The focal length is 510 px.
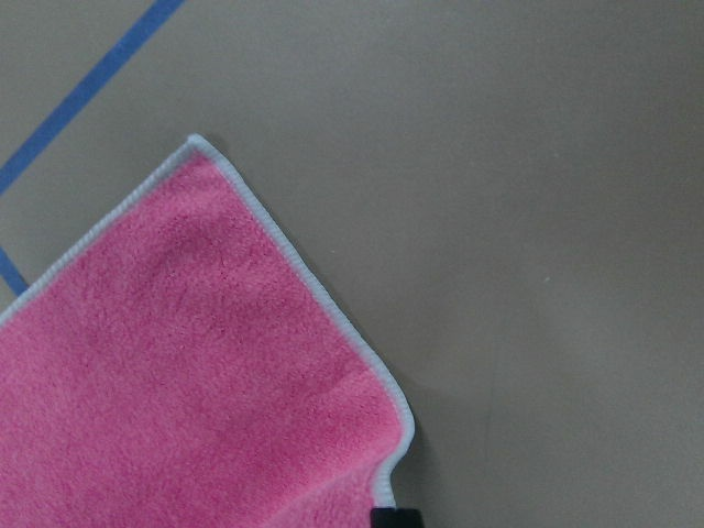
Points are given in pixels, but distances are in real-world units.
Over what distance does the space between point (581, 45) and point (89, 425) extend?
0.953 ft

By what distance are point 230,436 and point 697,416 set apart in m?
0.21

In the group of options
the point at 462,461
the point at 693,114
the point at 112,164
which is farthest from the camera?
the point at 112,164

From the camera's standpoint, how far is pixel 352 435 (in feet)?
0.76

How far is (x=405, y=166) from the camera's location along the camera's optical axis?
0.22 m

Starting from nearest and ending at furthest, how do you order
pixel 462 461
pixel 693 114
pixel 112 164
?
pixel 693 114
pixel 462 461
pixel 112 164

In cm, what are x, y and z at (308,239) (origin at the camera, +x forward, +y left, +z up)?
(23.4, 2.0, 1.1)

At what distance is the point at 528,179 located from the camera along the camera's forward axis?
8.38 inches

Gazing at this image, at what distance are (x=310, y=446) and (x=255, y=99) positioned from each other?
6.38 inches

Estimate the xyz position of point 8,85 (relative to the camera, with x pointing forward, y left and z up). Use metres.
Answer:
(0.256, 0.175, 0.090)

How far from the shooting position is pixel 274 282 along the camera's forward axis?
9.30 inches

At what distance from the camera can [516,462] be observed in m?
0.22

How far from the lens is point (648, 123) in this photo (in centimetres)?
20.2

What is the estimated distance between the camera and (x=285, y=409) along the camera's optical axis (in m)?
0.24

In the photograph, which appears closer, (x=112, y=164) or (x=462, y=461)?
(x=462, y=461)

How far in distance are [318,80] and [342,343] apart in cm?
11.9

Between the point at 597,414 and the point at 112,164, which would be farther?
the point at 112,164

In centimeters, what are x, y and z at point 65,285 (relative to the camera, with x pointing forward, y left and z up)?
(25.8, 14.6, -1.2)

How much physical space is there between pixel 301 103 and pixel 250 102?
0.081 feet

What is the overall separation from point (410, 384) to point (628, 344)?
0.09 m

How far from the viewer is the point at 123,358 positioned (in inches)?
10.00

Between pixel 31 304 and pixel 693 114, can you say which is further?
pixel 31 304

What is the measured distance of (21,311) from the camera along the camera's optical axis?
26.5cm
